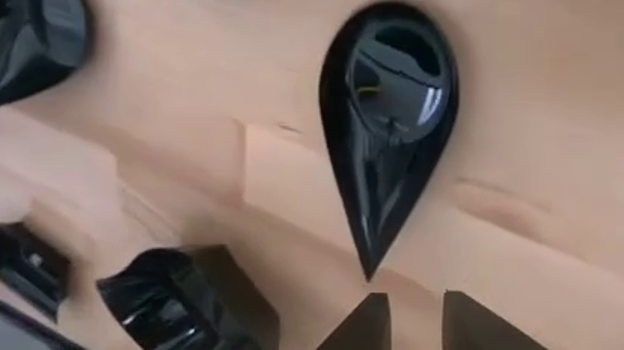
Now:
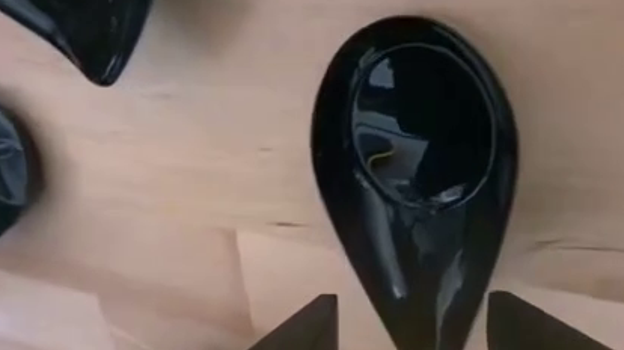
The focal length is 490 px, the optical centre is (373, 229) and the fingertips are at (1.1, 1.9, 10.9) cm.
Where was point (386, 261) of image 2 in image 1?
[357, 172]
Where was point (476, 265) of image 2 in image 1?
[412, 186]
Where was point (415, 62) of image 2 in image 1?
[406, 32]
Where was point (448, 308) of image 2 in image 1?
[389, 213]
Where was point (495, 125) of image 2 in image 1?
[445, 95]
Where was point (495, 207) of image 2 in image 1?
[431, 147]
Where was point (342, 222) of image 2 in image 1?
[332, 136]
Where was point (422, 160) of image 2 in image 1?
[394, 105]
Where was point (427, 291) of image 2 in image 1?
[379, 199]
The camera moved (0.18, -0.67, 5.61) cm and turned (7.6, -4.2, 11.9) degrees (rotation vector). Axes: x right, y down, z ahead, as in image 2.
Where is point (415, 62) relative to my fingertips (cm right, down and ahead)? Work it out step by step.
In image 1: (406, 32)
Lens distortion: small
With the camera's turn undone = (406, 32) rotated by (-7.6, 4.2, -11.9) degrees = (407, 97)
Parallax in y = 97 - 62 = 35 px
Pixels from centre = 97 - 229 = -132 px
Depth = (focal length × move down - pixels from centre × move ahead) / parallax = (490 × (-0.67) - (-132) × 5.61) / 35 = (-328.3 - (-740.52)) / 35 = 412.22 / 35 = 11.8 cm
Right of the camera = (x - centre x) × depth / focal length = (415 - 373) × 11.8 / 490 = 1.0 cm
Down from the camera = (y - centre y) × depth / focal length = (62 - 229) × 11.8 / 490 = -4.0 cm
From the fingertips = (right, down, depth) - fingertips = (1.0, -4.0, 11.8) - (1.1, 1.9, 10.9) = (-0.1, -5.9, 0.9) cm
Is that point where the fingertips would close? no
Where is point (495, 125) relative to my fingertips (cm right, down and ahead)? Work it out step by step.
In image 1: (445, 95)
Lens distortion: small
With the camera's turn undone = (445, 95) rotated by (-7.6, 4.2, -11.9) degrees = (457, 146)
Parallax in x = 457 - 495 = -38 px
Pixels from centre = 457 - 373 = 84 px
Depth = (focal length × move right - pixels from centre × move ahead) / parallax = (490 × 0.18 - 84 × 5.61) / (-38) = (88.2 - 471.24) / (-38) = -383.04 / (-38) = 10.1 cm
Right of the camera = (x - centre x) × depth / focal length = (495 - 373) × 10.1 / 490 = 2.5 cm
Down from the camera = (y - centre y) × depth / focal length = (125 - 229) × 10.1 / 490 = -2.1 cm
From the fingertips = (right, down, depth) - fingertips = (2.5, -2.1, 10.1) - (1.1, 1.9, 10.9) = (1.4, -4.0, -0.8) cm
Is that point where the fingertips would close? no
